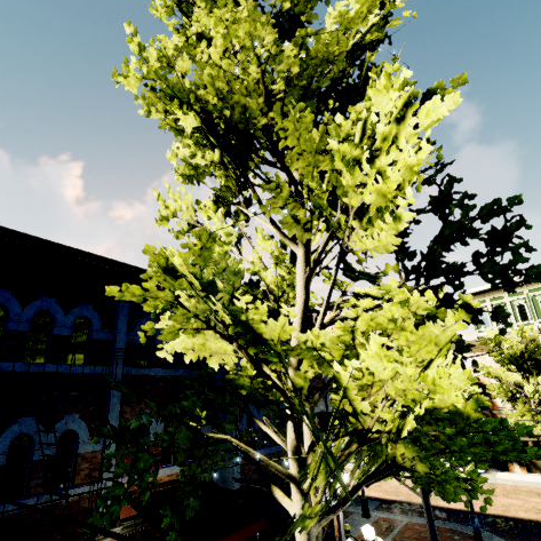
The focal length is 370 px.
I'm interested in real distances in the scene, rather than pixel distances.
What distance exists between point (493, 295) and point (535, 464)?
1291 cm

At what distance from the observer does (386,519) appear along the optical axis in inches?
788

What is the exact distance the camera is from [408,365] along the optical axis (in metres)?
5.65

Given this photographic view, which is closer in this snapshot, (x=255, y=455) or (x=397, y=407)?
(x=397, y=407)

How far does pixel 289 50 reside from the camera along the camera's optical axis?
7069 mm

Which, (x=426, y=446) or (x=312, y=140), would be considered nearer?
(x=426, y=446)

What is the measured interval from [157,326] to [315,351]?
3.21 metres

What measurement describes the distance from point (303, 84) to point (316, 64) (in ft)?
1.36

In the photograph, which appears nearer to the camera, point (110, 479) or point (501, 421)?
point (501, 421)

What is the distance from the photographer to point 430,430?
20.0 ft

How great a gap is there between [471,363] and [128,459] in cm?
3222

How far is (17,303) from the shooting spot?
744 centimetres

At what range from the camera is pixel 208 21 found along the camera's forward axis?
7179mm

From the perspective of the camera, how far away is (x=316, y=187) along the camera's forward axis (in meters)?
5.58

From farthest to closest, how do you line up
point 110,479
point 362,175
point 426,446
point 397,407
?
point 110,479 → point 397,407 → point 426,446 → point 362,175

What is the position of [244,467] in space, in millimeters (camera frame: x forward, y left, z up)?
(12152, 899, -6220)

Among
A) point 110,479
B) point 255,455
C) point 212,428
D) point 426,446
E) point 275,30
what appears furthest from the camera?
point 212,428

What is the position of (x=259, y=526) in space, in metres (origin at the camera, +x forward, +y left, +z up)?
(9.89, 0.35, -6.50)

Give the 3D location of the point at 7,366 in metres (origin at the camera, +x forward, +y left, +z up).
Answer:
(7.04, 5.31, -1.93)

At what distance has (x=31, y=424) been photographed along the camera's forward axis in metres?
7.31

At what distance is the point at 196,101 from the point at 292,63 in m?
2.08

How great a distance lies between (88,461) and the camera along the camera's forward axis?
8.26m

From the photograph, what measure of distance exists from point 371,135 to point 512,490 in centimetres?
2904
